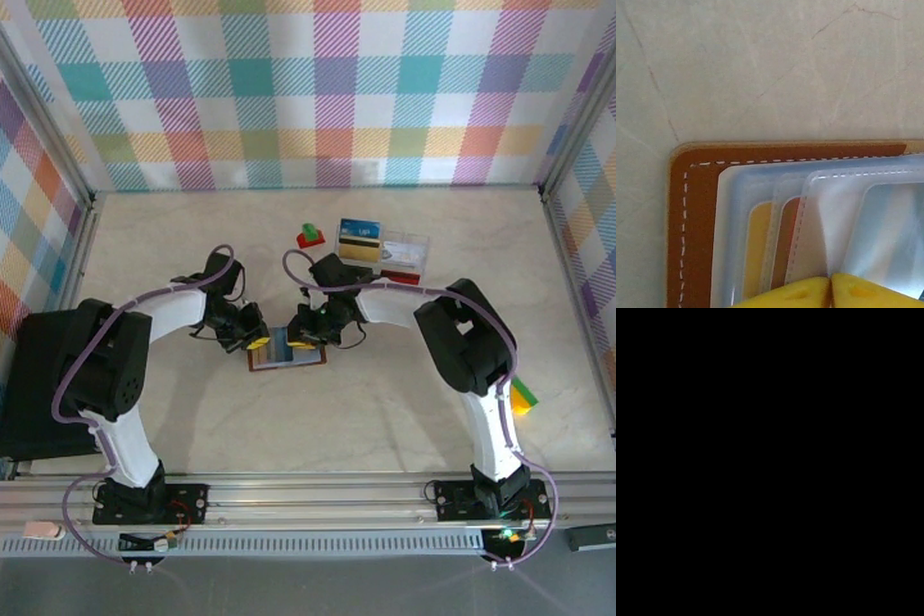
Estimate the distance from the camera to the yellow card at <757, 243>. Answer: 81mm
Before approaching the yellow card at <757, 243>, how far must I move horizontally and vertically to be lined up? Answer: 16mm left, 19mm up
